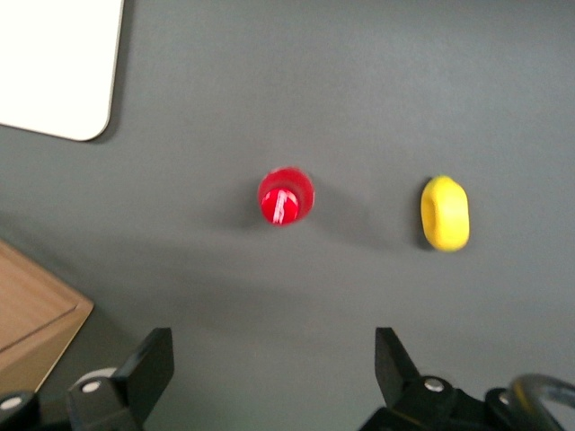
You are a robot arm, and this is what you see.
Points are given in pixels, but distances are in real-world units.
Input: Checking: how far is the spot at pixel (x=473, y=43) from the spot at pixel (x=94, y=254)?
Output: It comes to 52.5 cm.
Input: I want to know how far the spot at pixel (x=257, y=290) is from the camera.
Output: Maybe 44.4 cm.
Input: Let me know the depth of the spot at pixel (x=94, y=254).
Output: Approximately 44.3 cm.
